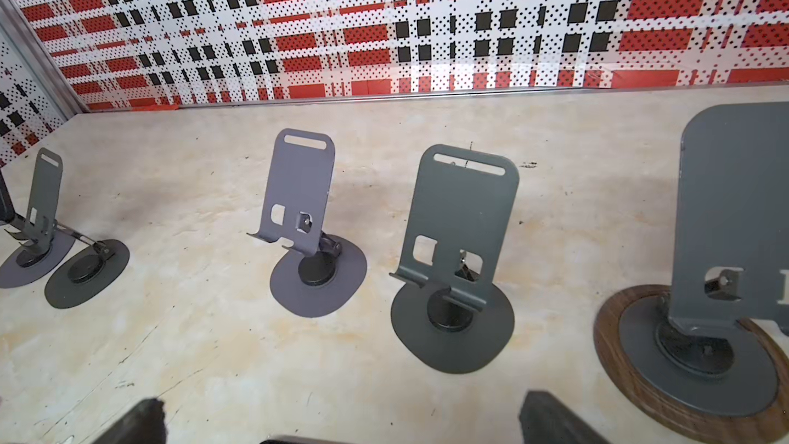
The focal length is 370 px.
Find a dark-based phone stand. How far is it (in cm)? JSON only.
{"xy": [320, 270], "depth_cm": 32.2}
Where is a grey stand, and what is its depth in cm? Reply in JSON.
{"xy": [430, 307], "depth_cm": 27.4}
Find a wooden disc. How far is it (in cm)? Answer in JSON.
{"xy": [755, 430], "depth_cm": 18.7}
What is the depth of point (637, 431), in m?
0.202
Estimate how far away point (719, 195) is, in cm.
16.9
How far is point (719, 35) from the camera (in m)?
0.416
